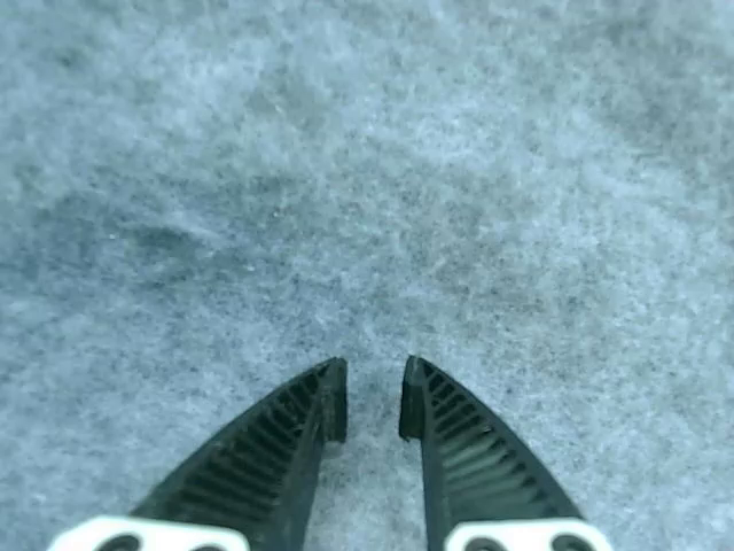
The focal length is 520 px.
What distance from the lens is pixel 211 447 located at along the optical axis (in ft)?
0.29

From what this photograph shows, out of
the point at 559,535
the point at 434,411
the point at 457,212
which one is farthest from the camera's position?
the point at 457,212

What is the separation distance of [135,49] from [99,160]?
0.03 metres

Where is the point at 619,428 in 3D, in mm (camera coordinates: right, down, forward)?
(63, 40, 136)

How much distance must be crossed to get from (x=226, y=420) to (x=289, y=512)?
0.147ft

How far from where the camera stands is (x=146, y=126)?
113 millimetres

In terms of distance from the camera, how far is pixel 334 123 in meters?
0.12

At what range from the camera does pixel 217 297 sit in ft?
0.39

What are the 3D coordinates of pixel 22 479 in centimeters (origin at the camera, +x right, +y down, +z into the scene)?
(-7.7, 4.4, 11.1)

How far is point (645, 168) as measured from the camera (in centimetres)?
13.7

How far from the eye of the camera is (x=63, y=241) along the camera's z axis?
0.364 feet

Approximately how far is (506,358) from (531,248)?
0.093ft

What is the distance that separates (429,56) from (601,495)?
0.12 metres

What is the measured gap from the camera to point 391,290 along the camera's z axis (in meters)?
0.12

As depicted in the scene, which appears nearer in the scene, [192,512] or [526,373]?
[192,512]

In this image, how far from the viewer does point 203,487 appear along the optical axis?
8.0 centimetres

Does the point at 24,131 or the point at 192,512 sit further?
the point at 24,131

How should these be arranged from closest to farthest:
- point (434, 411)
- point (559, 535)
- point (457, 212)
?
point (559, 535) → point (434, 411) → point (457, 212)

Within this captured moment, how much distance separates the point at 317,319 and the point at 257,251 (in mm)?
21

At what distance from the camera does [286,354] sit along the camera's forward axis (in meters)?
0.12

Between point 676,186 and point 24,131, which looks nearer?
point 24,131

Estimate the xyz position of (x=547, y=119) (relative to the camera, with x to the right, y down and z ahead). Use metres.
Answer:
(0.043, -0.040, 0.132)

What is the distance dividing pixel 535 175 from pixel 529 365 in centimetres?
4.8
